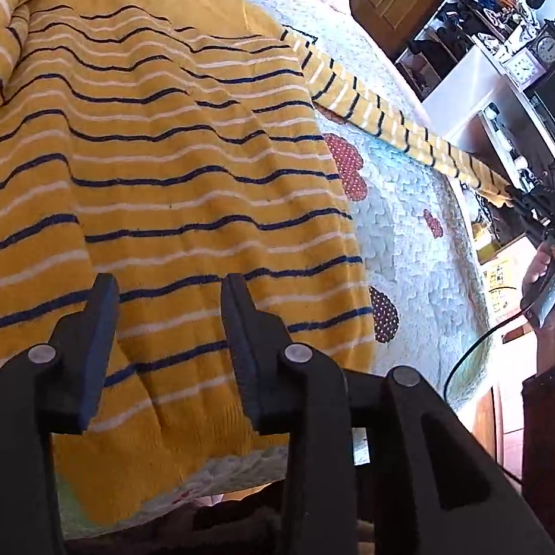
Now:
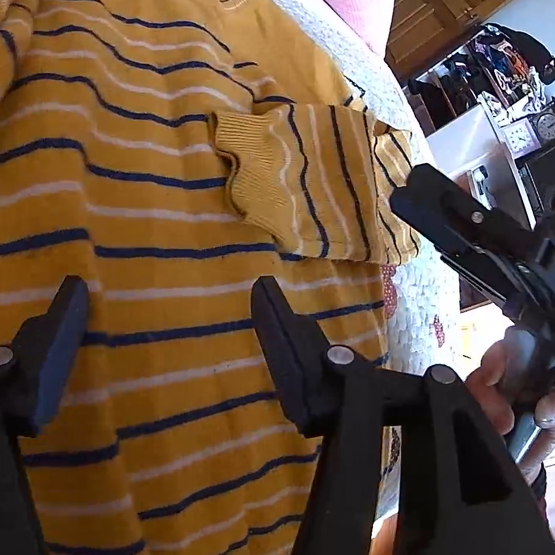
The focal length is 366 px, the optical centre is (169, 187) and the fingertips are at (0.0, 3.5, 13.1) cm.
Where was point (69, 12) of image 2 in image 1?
[50, 16]
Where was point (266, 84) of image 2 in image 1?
[202, 39]
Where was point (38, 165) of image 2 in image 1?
[41, 92]
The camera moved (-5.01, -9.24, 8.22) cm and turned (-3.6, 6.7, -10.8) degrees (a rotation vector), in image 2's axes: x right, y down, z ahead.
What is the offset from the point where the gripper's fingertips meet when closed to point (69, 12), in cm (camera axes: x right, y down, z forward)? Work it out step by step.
Same point in image 1: (50, 16)
Lens distortion: too large to triangulate
Depth by eye ~ 19.2 cm
Right of the camera ~ -5.9 cm
Down from the camera ~ -10.3 cm
From the fingertips = (right, down, depth) - fingertips = (-5.9, -10.3, 19.2) - (0.0, 3.5, 13.1) = (-5.9, -13.8, 6.1) cm
Between the fingers? no
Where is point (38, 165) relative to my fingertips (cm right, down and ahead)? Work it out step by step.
Same point in image 1: (41, 92)
Lens distortion: too large to triangulate
Depth by eye ~ 14.6 cm
Right of the camera ~ -5.5 cm
Down from the camera ~ -0.9 cm
From the fingertips = (right, down, depth) - fingertips = (-5.5, -0.9, 14.6) - (0.0, 3.5, 13.1) = (-5.5, -4.4, 1.5) cm
Between the fingers? no
